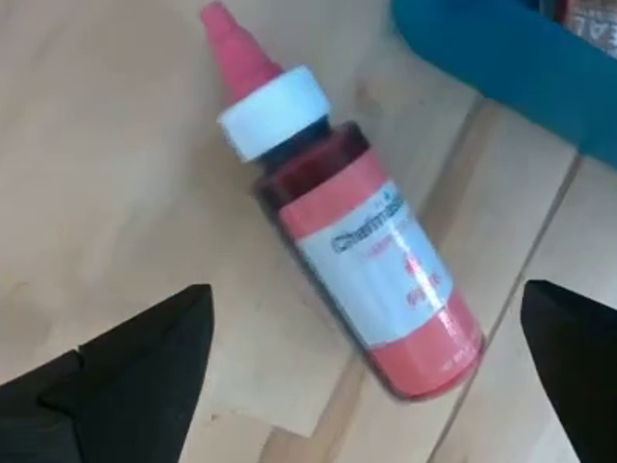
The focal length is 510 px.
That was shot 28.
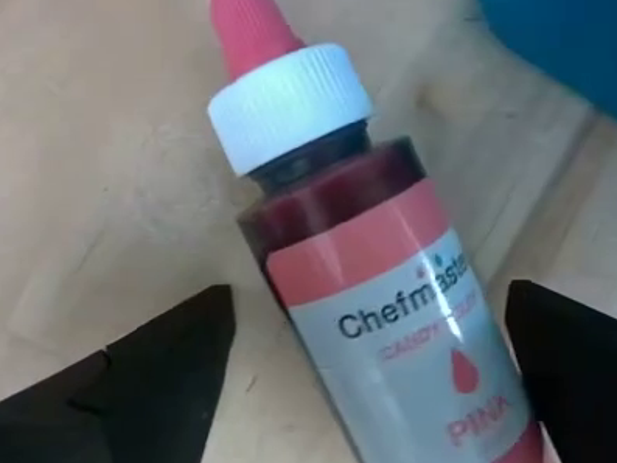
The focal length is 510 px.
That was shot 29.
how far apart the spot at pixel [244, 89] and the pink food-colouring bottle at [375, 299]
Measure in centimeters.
3.8 cm

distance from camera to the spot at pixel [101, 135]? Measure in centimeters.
10.5 cm

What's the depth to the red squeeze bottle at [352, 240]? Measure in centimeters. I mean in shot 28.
12.7 cm

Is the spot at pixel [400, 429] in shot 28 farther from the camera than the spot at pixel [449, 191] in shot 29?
yes

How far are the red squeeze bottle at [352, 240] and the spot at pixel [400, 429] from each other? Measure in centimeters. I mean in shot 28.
8.3 cm

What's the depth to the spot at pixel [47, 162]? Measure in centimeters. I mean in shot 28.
14.4 cm

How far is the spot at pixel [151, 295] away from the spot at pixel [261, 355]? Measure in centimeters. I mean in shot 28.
3.8 cm

